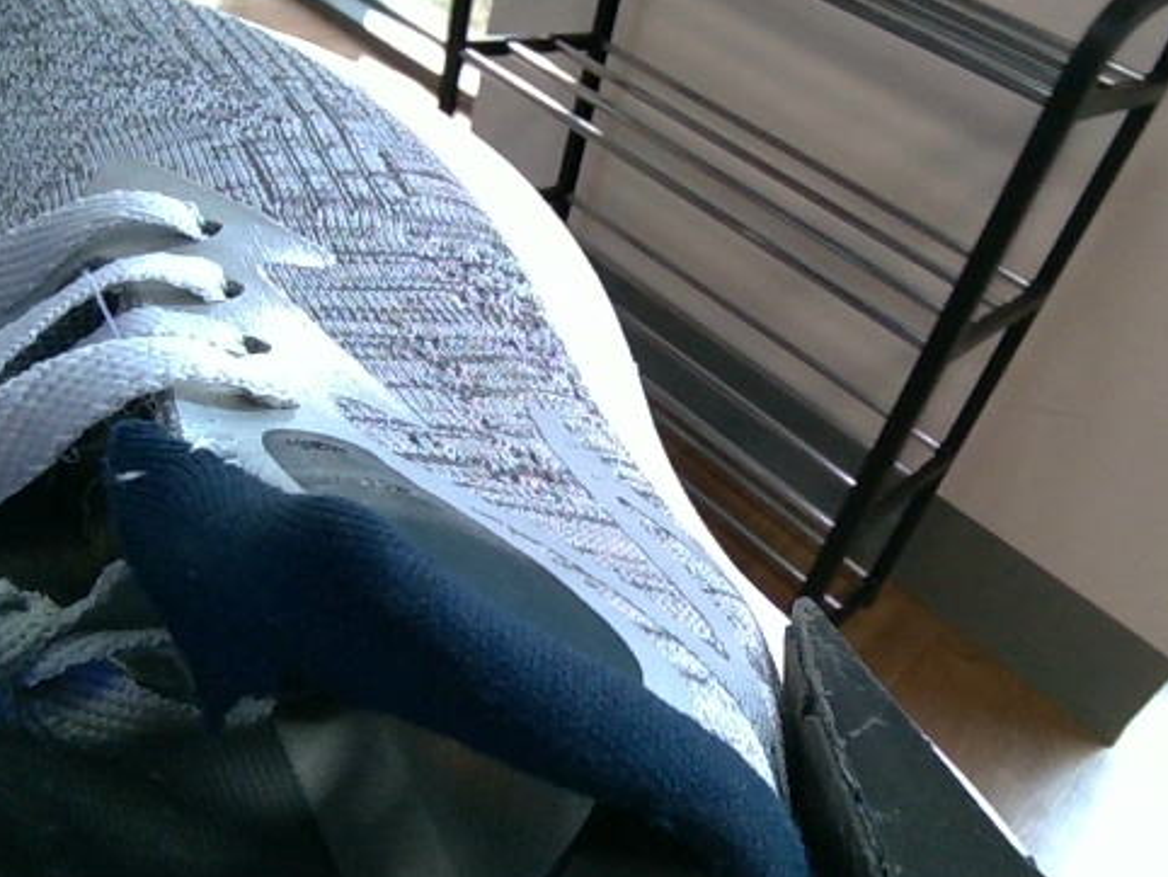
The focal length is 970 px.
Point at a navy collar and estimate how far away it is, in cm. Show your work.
Location: (401, 618)
Edges: (119, 535), (809, 863)
Span in pixels = sqrt((809 - 119)**2 + (863 - 535)**2) = 764 px
Real span ~ 5.6 cm
Depth = focal length * real span / span in pixels = 970 * 5.6 / 764 = 7.1 cm
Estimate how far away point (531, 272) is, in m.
0.141
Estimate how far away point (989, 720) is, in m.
0.853
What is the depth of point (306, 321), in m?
0.115
